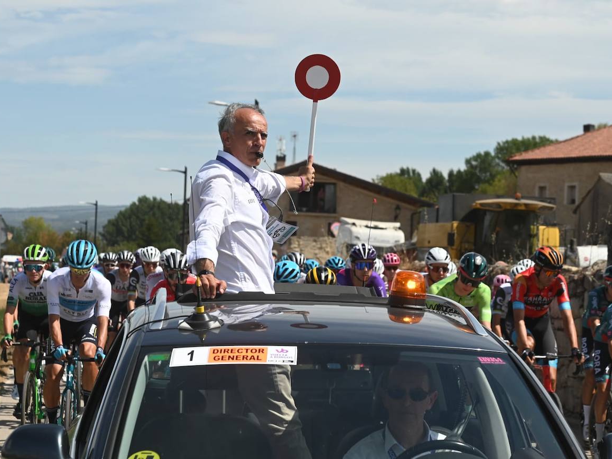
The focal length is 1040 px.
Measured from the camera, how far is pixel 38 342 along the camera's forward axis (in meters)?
10.4

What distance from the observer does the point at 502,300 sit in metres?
11.1

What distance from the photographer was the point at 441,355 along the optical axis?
3585 millimetres

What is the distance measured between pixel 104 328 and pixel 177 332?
6.01 m

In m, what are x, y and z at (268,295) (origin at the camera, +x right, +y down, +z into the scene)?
(-0.16, 0.28, 4.46)

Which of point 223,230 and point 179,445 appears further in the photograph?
point 223,230

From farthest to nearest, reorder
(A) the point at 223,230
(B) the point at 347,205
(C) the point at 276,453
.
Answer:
1. (B) the point at 347,205
2. (A) the point at 223,230
3. (C) the point at 276,453

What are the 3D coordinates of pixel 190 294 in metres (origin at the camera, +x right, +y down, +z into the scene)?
(-0.50, 0.28, 4.48)

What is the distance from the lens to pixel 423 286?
422 centimetres

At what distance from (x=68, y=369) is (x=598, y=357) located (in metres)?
5.14

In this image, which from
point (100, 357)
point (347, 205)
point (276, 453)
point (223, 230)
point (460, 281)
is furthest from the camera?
point (347, 205)

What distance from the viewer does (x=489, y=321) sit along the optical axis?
9157 mm

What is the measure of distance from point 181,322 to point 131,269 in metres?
11.3

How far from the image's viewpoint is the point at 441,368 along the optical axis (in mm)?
3761

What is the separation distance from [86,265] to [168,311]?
5.53 metres

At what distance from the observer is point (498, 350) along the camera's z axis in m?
3.68

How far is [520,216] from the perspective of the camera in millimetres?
31237

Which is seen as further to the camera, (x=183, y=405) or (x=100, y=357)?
(x=100, y=357)

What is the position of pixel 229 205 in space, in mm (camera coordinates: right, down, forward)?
(-380, -121, 5121)

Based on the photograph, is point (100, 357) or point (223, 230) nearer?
point (223, 230)

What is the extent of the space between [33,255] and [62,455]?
7.94 metres

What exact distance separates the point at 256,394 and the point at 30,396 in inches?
271

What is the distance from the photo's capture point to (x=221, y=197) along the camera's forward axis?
5.02m
